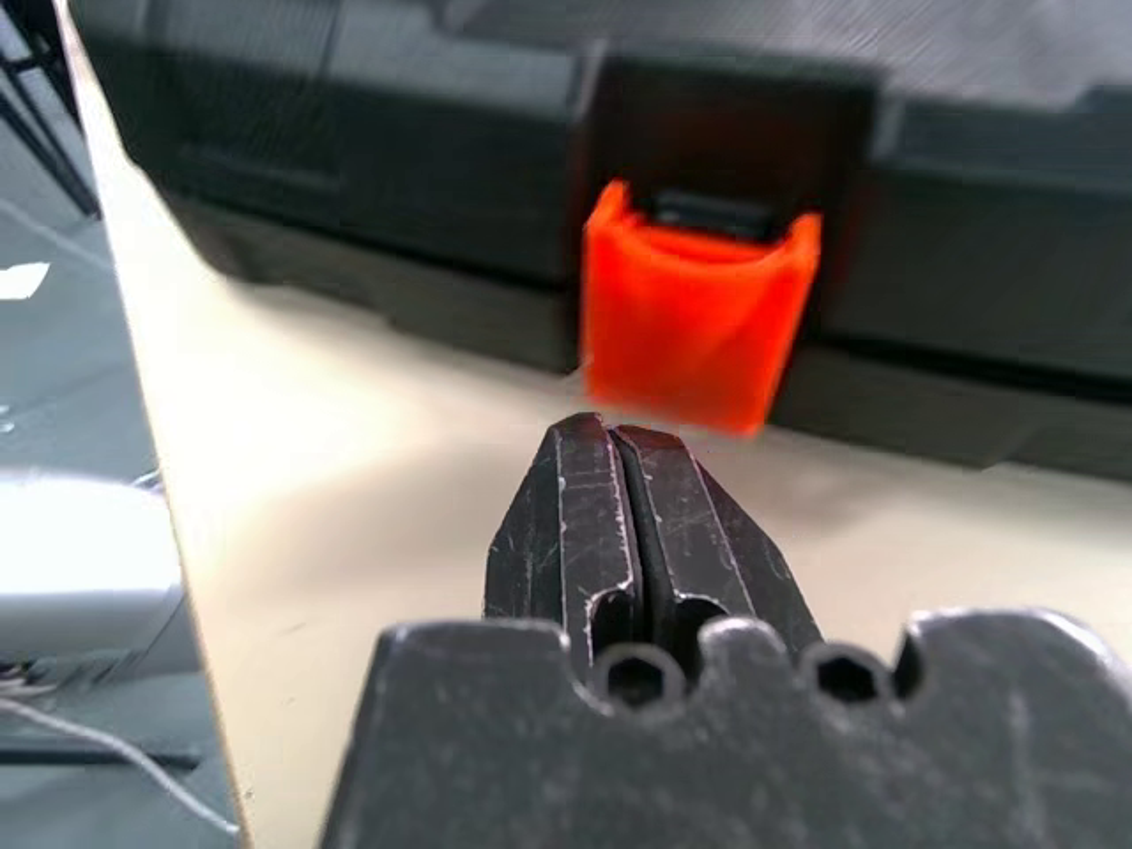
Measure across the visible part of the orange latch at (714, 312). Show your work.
Actual span ≈ 3.0 cm
Endpoints: (582, 291), (799, 327)
Span in pixels = √((799 − 582)² + (327 − 291)²) = 220 px
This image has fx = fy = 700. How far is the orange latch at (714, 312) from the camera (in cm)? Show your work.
Depth = focal length × actual span / span in pixels = 700 × 3.0 / 220 = 9.5 cm
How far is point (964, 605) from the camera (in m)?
0.103
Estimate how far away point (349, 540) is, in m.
0.119
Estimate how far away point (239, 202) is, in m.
0.129
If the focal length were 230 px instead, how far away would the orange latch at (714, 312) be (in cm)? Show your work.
Depth = focal length × actual span / span in pixels = 230 × 3.0 / 220 = 3.1 cm
